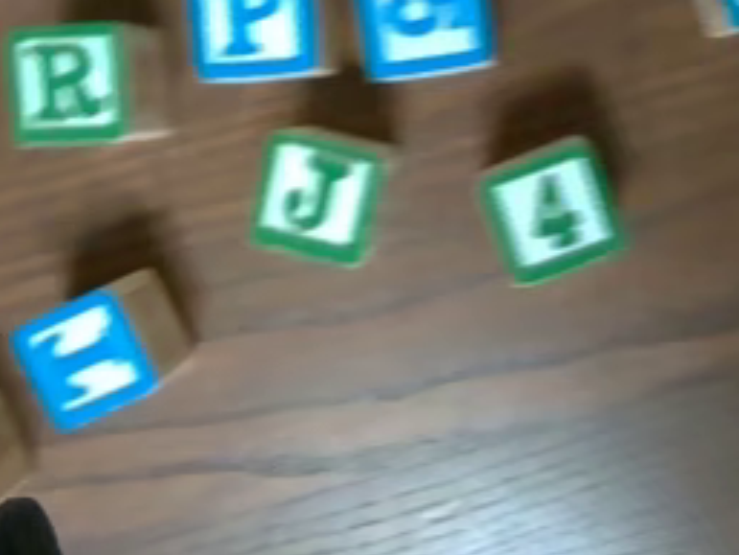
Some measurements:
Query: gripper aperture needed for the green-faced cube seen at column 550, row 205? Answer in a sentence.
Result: To grasp the green-faced cube seen at column 550, row 205, the gripper must open about 3.2 cm.
